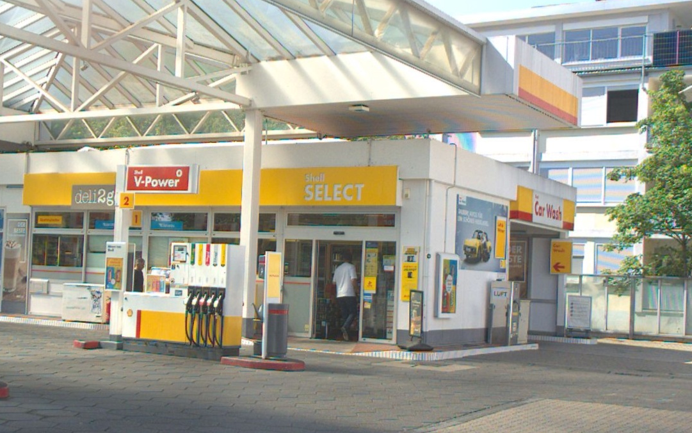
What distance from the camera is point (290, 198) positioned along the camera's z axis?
916 inches

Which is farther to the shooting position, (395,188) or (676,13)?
(676,13)

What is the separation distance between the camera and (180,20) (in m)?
20.9

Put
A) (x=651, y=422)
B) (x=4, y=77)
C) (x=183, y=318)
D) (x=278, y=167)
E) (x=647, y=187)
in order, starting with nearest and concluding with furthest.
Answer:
1. (x=651, y=422)
2. (x=183, y=318)
3. (x=278, y=167)
4. (x=4, y=77)
5. (x=647, y=187)

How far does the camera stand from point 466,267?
24.0 metres

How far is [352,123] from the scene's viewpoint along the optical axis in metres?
24.8

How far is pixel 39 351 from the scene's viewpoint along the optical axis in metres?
17.4

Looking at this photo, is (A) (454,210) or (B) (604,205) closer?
(A) (454,210)

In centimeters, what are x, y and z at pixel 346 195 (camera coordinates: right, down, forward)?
(1, -43, 2258)

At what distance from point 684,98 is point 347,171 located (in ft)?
66.3

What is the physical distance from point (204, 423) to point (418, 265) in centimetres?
1199

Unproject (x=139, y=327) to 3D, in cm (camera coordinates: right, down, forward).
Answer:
(-378, 193, 1863)

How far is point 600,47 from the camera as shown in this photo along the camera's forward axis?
4590 centimetres

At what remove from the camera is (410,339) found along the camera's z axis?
21413mm

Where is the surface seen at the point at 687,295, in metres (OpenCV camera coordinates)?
(11.02, 2.44, 34.18)

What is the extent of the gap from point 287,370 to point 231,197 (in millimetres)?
8095

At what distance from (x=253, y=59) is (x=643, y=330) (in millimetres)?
18057

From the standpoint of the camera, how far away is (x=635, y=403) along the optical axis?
46.3 ft

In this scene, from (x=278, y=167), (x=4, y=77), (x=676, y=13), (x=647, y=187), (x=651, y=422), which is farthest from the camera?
(x=676, y=13)

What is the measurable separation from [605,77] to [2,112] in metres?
22.2

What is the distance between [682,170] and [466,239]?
11.4 meters

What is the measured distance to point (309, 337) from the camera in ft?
75.2

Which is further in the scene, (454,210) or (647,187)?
(647,187)
